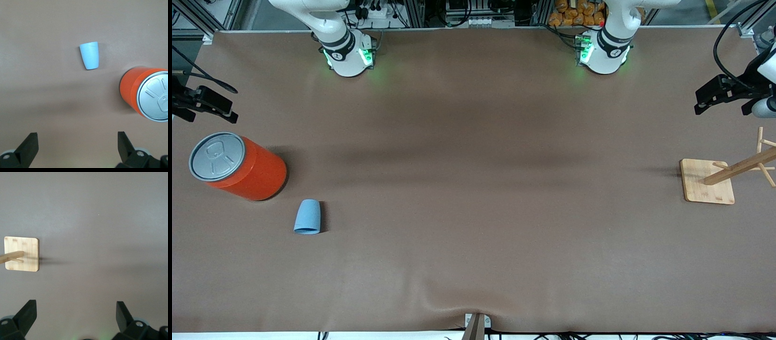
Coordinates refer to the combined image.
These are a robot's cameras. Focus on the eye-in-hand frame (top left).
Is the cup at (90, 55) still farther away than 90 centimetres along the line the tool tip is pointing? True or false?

False

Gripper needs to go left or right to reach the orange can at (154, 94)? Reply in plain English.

With the gripper as reference, the orange can at (154, 94) sits to the right.

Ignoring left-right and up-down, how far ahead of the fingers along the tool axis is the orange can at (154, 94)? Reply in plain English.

The along-axis distance from the fingertips to the orange can at (154, 94) works out to 25.9 centimetres.

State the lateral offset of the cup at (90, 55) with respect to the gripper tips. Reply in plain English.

With respect to the gripper tips, the lateral displacement of the cup at (90, 55) is 2.9 centimetres to the right.

